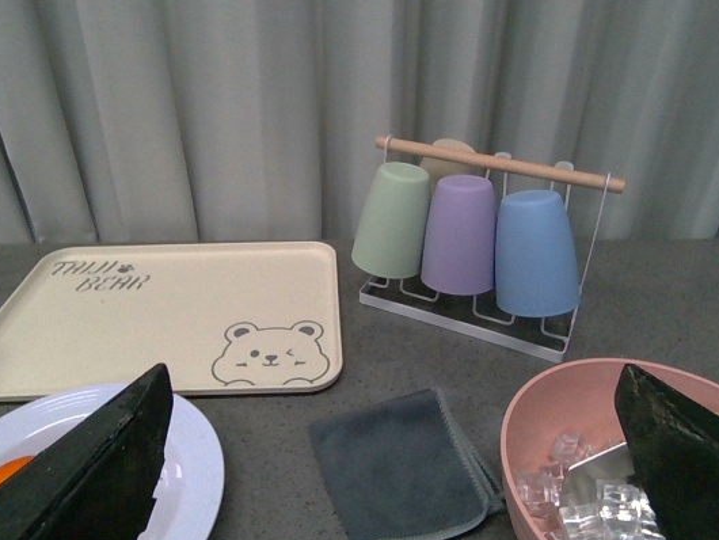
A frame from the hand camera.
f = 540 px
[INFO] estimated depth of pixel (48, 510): 0.065 meters
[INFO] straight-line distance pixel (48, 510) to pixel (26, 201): 0.768 meters
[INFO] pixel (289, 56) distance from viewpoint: 0.632 meters
